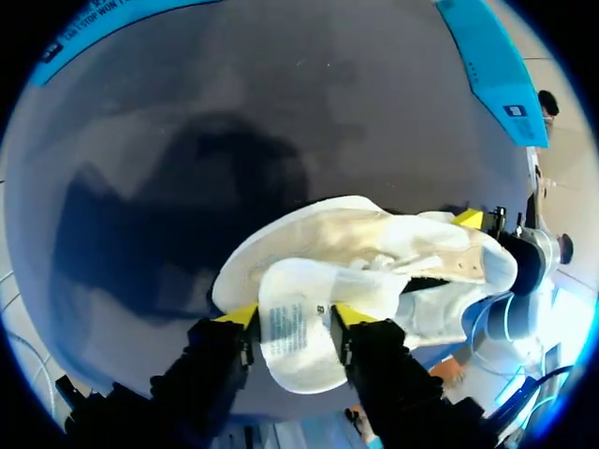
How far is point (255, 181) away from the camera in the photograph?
146mm

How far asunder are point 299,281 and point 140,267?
5.76 inches

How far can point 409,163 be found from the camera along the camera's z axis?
17.6 cm

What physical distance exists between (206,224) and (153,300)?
101 mm

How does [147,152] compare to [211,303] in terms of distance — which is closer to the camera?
[147,152]

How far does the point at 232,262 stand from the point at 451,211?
0.273m

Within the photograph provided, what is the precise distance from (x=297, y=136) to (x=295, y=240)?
83 mm

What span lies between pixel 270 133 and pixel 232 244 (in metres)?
0.093

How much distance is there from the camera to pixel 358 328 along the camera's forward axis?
0.085 meters

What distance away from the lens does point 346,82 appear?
142mm

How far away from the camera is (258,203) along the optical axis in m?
0.151

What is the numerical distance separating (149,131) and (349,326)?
197 mm

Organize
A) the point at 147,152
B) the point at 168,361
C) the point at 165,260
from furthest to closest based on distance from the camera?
the point at 168,361 → the point at 165,260 → the point at 147,152

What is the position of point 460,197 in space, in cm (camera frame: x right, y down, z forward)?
(23.5, -4.5, 21.2)

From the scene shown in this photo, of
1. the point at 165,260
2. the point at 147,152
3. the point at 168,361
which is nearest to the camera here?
the point at 147,152

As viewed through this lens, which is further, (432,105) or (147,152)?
(432,105)

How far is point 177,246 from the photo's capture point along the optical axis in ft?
0.465

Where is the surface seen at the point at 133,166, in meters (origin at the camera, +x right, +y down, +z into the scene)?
(-0.137, -0.051, 0.116)

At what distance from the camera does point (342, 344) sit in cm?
8.8

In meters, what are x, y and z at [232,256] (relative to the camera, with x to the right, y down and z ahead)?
(-0.052, 0.022, 0.151)

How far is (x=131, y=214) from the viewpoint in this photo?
0.125 meters

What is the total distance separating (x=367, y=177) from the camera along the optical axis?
0.168 meters

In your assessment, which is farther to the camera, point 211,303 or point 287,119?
point 211,303
